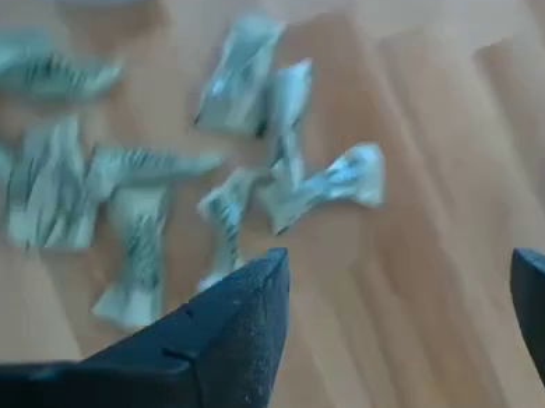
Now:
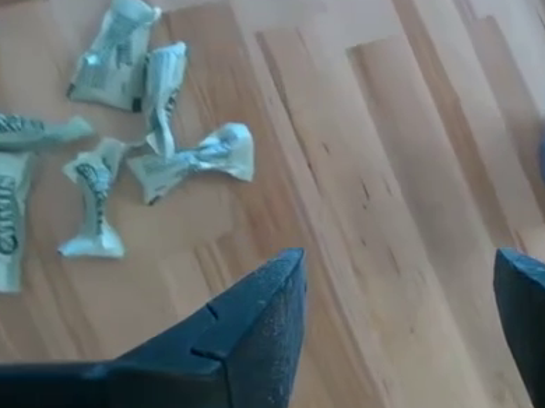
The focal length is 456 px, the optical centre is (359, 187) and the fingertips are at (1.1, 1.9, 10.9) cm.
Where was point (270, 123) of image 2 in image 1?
[398, 142]
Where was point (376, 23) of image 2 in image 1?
[505, 19]
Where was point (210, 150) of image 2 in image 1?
[338, 175]
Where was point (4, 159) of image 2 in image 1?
[143, 196]
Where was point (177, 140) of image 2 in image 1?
[304, 167]
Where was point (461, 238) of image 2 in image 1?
out of view
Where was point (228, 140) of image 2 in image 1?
[356, 164]
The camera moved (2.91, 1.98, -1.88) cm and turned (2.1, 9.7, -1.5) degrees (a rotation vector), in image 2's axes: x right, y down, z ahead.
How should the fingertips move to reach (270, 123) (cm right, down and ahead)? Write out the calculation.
Same point in image 1: (398, 142)
Lens distortion: small
Without the rotation = (398, 142) rotated by (-2.1, -9.7, 1.5) degrees = (322, 159)
Parallax in x = 322 - 270 = 52 px
Pixels from centre = 322 - 359 = -37 px
Depth = (focal length · move right - pixels from centre · move ahead) / parallax = (456 · 2.91 - (-37) · (-1.88)) / 52 = (1326.96 - 69.56) / 52 = 1257.4 / 52 = 24.2 cm
Right of the camera = (x - centre x) · depth / focal length = (270 - 359) · 24.2 / 456 = -4.7 cm
Down from the camera = (y - centre y) · depth / focal length = (123 - 187) · 24.2 / 456 = -3.4 cm
Offset = (right, down, depth) - fingertips = (-4.7, -3.4, 24.2) - (1.1, 1.9, 10.9) = (-5.8, -5.3, 13.3) cm
Between the fingers? no
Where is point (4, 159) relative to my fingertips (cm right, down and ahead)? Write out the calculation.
Same point in image 1: (143, 196)
Lens distortion: small
Without the rotation = (143, 196) rotated by (-2.1, -9.7, 1.5) degrees = (38, 207)
Parallax in y = 207 - 159 = 48 px
Pixels from centre = 207 - 187 = 20 px
Depth = (focal length · move down - pixels from centre · move ahead) / parallax = (456 · 1.98 - 20 · (-1.88)) / 48 = (902.88 - (-37.6)) / 48 = 940.48 / 48 = 19.6 cm
Right of the camera ≈ -15.5 cm
Down from the camera ≈ -1.2 cm
Offset = (right, down, depth) - fingertips = (-15.5, -1.2, 19.6) - (1.1, 1.9, 10.9) = (-16.6, -3.1, 8.7) cm
Between the fingers? no
